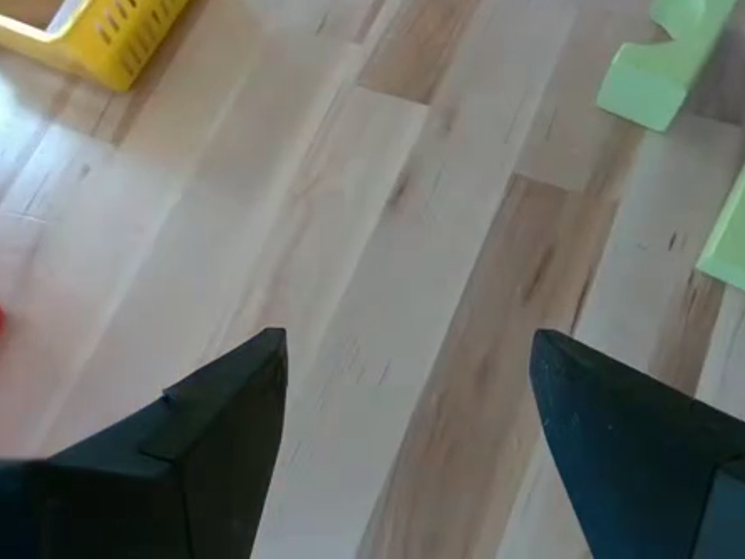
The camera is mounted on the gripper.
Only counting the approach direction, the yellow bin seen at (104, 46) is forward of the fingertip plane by 6.3 in.
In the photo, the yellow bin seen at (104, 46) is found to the left of the gripper.
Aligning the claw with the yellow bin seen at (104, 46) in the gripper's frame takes 5.1 in left and 2.5 in up.
